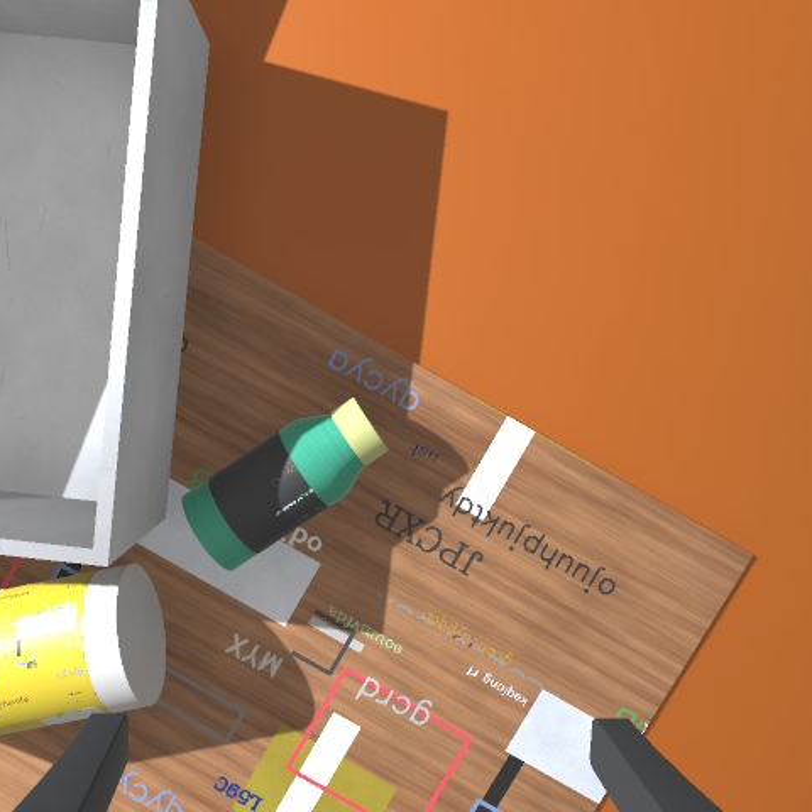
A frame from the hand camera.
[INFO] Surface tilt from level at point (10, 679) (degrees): 2
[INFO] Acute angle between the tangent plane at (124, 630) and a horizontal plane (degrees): 89
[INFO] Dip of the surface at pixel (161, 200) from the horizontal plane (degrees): 90
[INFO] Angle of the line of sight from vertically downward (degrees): 5
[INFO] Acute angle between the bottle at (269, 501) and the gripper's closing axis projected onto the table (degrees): 35
